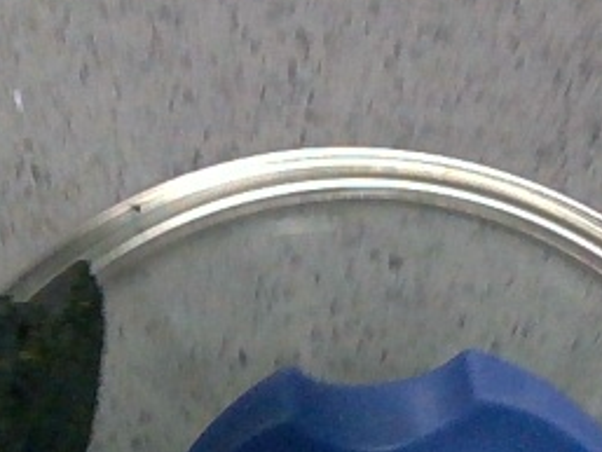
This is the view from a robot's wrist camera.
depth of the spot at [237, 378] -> Approximately 168 millimetres
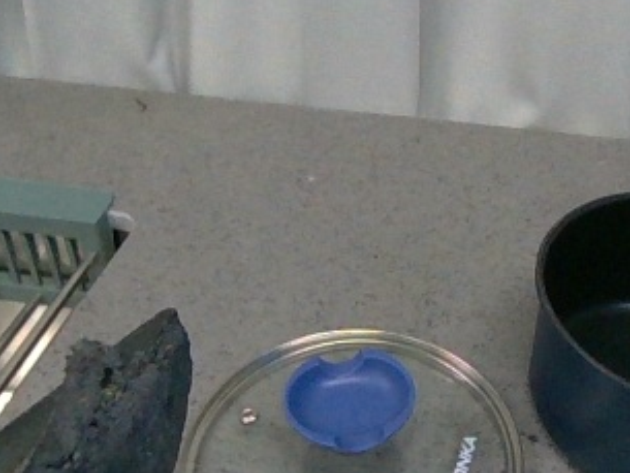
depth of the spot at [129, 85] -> Approximately 766 millimetres
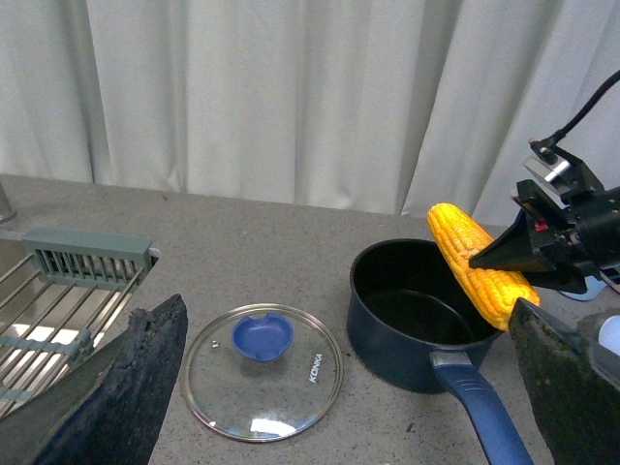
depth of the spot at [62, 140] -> Approximately 699 millimetres
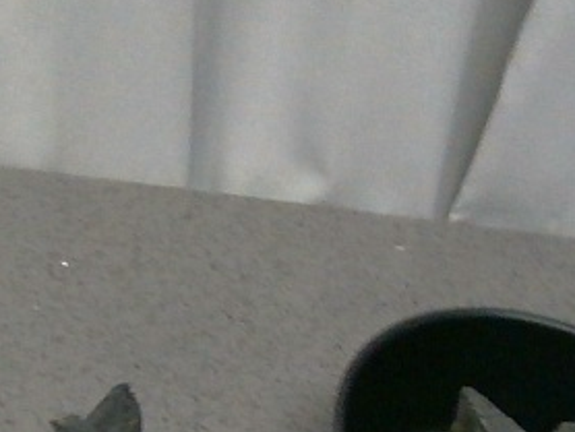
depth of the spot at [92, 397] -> Approximately 440 millimetres
